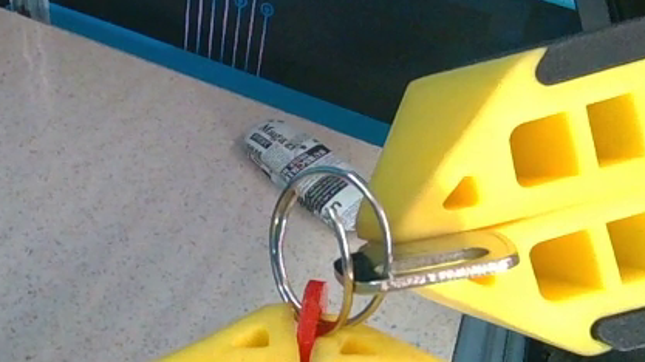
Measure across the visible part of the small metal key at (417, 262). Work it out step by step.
True size ≈ 2.4 cm
Edges: (352, 269), (515, 252)
Apparent size = √((515 - 352)² + (269 - 252)²) = 164 px
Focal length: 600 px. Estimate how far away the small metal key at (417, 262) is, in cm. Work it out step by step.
Distance from the camera = focal length · true size / apparent size = 600 · 2.4 / 164 = 8.8 cm
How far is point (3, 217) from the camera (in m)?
0.535
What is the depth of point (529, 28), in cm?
62.8
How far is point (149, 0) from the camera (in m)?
0.807
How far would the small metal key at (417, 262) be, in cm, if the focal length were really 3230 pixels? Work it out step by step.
Distance from the camera = focal length · true size / apparent size = 3230 · 2.4 / 164 = 47.3 cm
